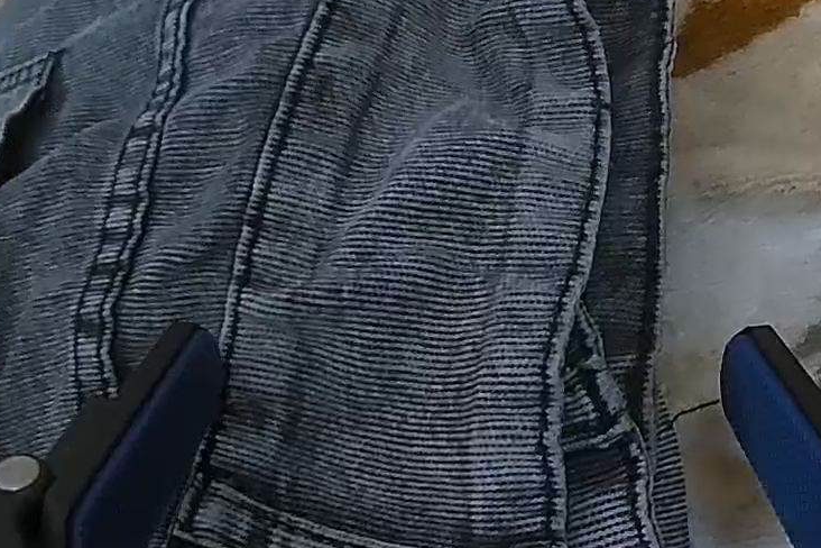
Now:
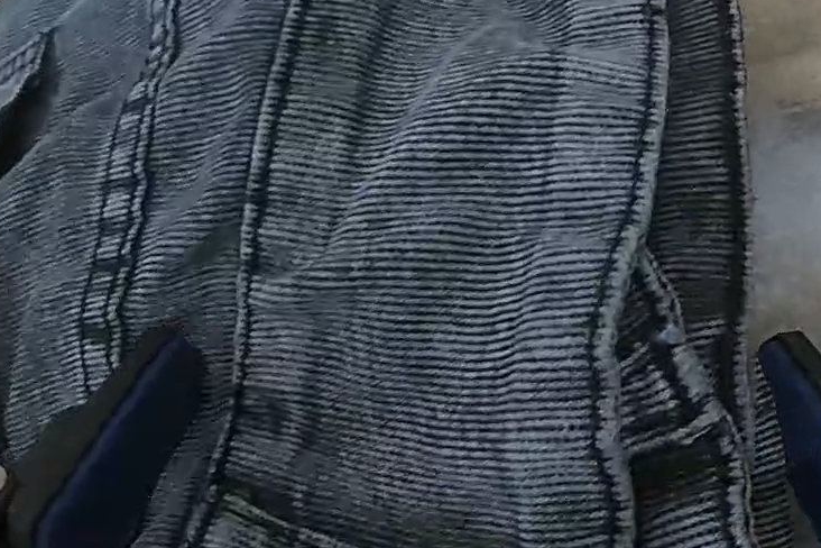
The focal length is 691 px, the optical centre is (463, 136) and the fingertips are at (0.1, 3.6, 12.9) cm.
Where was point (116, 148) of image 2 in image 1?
[122, 168]
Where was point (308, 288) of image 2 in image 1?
[301, 303]
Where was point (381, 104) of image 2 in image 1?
[365, 155]
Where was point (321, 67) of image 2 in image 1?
[317, 119]
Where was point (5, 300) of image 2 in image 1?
[3, 294]
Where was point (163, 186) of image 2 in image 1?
[164, 206]
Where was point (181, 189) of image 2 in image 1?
[181, 209]
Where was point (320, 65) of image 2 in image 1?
[316, 117]
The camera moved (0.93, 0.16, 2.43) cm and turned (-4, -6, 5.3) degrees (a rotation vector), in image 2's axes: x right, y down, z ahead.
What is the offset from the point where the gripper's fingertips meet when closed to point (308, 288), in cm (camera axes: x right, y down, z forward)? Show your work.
Same point in image 1: (301, 303)
Lens distortion: small
Corrected for the turn = (301, 303) rotated by (4, 6, -5.3) degrees = (391, 261)
Parallax in x = 391 - 308 = 83 px
Pixels from centre = 391 - 463 = -72 px
Depth = (focal length × move right - pixels from centre × move ahead) / parallax = (691 × 0.93 - (-72) × 2.43) / 83 = (642.63 - (-174.96)) / 83 = 817.59 / 83 = 9.9 cm
Right of the camera = (x - centre x) × depth / focal length = (308 - 463) × 9.9 / 691 = -2.2 cm
Down from the camera = (y - centre y) × depth / focal length = (288 - 136) × 9.9 / 691 = 2.2 cm
From the fingertips = (right, down, depth) - fingertips = (-2.2, 2.2, 9.9) - (0.1, 3.6, 12.9) = (-2.3, -1.4, -3.0) cm
Is that point where the fingertips would close? no
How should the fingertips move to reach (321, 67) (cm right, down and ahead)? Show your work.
Same point in image 1: (317, 119)
Lens distortion: small
Corrected for the turn = (317, 119) rotated by (4, 6, -5.3) degrees = (388, 81)
Parallax in x = 388 - 321 = 67 px
Pixels from centre = 388 - 463 = -75 px
Depth = (focal length × move right - pixels from centre × move ahead) / parallax = (691 × 0.93 - (-75) × 2.43) / 67 = (642.63 - (-182.25)) / 67 = 824.88 / 67 = 12.3 cm
Right of the camera = (x - centre x) × depth / focal length = (321 - 463) × 12.3 / 691 = -2.5 cm
Down from the camera = (y - centre y) × depth / focal length = (67 - 136) × 12.3 / 691 = -1.2 cm
From the fingertips = (right, down, depth) - fingertips = (-2.5, -1.2, 12.3) - (0.1, 3.6, 12.9) = (-2.6, -4.8, -0.6) cm
Is that point where the fingertips would close? no
